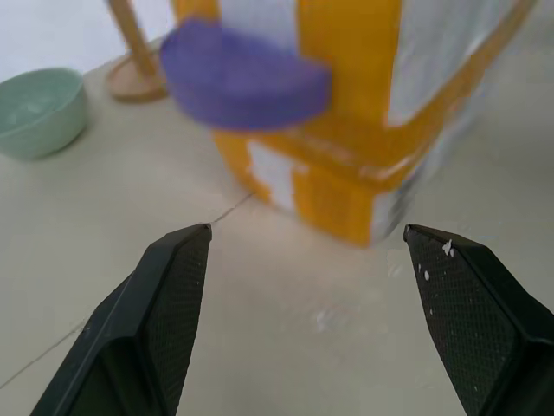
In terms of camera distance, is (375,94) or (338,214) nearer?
(375,94)

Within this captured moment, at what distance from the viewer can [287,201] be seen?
27.7 centimetres

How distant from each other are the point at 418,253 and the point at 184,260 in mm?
64

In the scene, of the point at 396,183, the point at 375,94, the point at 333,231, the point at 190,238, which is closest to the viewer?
the point at 190,238

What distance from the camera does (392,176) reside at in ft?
0.619

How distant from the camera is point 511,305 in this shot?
0.063 meters

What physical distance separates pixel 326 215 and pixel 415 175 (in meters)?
0.068

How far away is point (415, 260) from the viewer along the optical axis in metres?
0.100

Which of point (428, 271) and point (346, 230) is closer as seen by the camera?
point (428, 271)

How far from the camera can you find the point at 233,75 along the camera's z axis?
14.7cm

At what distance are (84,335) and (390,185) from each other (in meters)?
0.171

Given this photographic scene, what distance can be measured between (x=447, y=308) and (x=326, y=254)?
18.0 centimetres

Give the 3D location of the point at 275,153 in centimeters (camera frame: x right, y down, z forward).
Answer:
(0.0, -3.8, 23.5)

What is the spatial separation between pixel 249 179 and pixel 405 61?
0.610 feet

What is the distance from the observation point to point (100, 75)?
0.498 m

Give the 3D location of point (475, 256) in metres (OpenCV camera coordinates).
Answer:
(0.043, 0.010, 0.074)

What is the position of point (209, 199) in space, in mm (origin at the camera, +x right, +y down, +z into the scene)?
(-61, -9, 315)

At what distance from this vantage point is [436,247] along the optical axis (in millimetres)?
86

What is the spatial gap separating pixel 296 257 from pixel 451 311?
186mm

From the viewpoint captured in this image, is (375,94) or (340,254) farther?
(340,254)

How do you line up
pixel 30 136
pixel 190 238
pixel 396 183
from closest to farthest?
1. pixel 190 238
2. pixel 396 183
3. pixel 30 136

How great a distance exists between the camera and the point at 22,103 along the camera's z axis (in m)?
0.429

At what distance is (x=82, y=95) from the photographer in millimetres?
399
